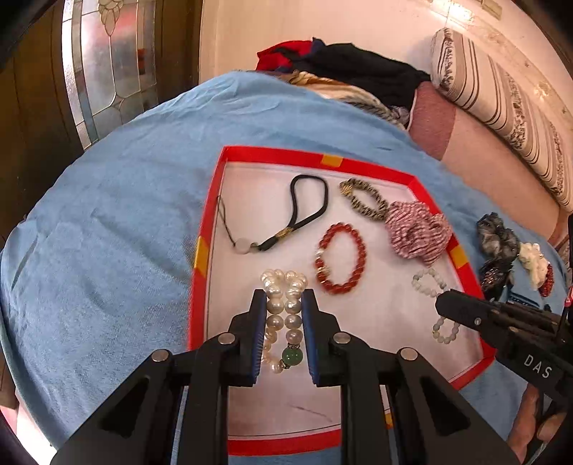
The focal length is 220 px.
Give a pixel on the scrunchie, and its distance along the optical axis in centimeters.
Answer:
[417,229], 18.3 centimeters

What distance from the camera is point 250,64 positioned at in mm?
714

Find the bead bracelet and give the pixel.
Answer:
[340, 258]

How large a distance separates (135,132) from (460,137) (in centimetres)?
72.7

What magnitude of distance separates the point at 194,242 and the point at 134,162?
17.0 centimetres

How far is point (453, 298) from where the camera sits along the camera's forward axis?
116 mm

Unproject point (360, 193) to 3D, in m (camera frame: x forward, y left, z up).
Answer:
(0.246, -0.089, 0.054)

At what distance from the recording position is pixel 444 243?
0.19 meters

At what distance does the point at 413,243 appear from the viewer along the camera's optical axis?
0.584ft

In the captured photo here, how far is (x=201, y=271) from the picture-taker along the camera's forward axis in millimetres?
138

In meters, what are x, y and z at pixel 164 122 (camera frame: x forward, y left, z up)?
(0.302, 0.211, 0.204)

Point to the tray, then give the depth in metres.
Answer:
[205, 229], 0.156 metres

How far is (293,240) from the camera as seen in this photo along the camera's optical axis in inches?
7.38

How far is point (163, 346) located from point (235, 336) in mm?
84

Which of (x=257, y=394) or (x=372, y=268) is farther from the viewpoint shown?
(x=372, y=268)

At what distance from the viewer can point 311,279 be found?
16.8 centimetres

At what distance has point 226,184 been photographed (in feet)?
0.71

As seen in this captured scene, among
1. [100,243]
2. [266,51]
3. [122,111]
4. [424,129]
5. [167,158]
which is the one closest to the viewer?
[100,243]

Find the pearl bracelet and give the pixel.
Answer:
(282, 308)

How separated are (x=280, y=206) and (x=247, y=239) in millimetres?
51

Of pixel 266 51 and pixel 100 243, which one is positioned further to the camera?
pixel 266 51
